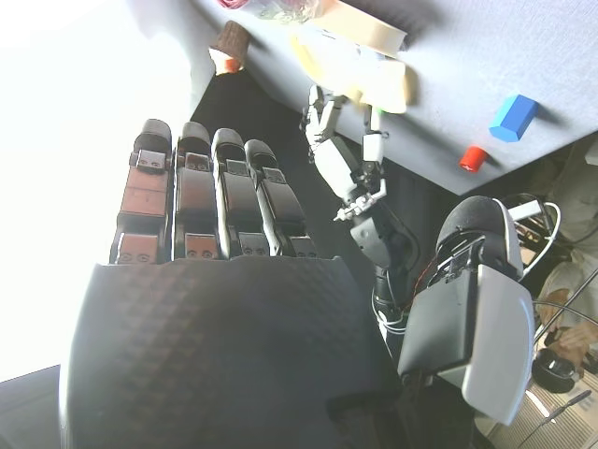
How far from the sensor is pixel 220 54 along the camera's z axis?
1.727ft

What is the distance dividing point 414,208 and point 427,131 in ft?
1.318

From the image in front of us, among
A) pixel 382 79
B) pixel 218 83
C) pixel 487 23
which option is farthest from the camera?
pixel 218 83

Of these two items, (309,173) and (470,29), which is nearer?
(470,29)

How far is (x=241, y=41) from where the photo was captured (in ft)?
1.741

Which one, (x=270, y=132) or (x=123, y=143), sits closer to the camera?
(x=123, y=143)

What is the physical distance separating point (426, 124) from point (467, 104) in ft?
0.423

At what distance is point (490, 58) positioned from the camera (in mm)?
271

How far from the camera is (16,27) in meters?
0.377

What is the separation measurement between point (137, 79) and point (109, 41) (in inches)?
2.76

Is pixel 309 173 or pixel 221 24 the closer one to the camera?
pixel 221 24

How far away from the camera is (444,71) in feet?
1.086

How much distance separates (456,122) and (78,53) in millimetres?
591

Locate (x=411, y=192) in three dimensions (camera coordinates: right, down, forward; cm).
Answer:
(32.9, -14.5, 88.3)

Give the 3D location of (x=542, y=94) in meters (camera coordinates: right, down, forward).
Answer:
(0.234, -0.142, 0.273)

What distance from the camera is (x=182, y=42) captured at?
21.84 inches

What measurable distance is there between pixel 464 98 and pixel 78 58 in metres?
0.574

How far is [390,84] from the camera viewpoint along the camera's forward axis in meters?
0.413

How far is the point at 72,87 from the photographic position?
45.4cm

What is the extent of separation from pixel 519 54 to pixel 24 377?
88.4 cm

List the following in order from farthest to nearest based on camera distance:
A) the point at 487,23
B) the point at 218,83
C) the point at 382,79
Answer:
the point at 218,83 → the point at 382,79 → the point at 487,23

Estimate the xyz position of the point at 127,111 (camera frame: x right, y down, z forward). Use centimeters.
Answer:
(-31.7, -23.6, 53.0)

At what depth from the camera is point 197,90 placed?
24.07 inches
